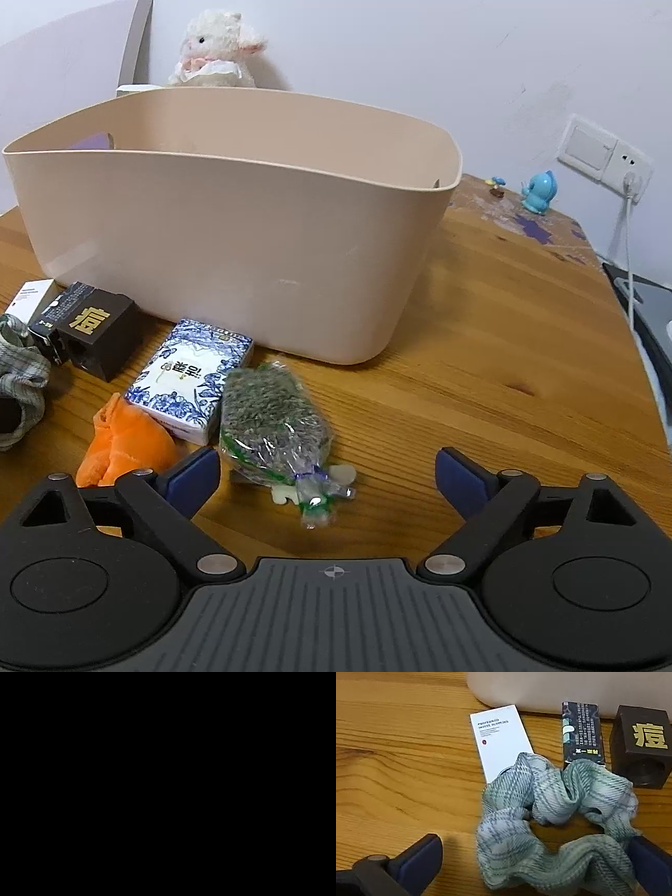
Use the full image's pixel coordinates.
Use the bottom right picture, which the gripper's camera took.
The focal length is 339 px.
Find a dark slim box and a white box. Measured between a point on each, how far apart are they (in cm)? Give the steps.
Dark slim box: pixel (582, 735), depth ≈ 19.3 cm
White box: pixel (497, 742), depth ≈ 19.6 cm
Offset across the image ≈ 4.9 cm
Depth offset = 19.6 − 19.3 = 0.3 cm
Distance = √(offset across the image² + depth offset²) = √(4.9² + 0.3²) = 4.9 cm
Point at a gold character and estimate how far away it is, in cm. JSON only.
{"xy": [644, 746], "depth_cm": 18.0}
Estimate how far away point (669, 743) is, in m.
0.184
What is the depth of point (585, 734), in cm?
19.4
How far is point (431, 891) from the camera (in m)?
0.152
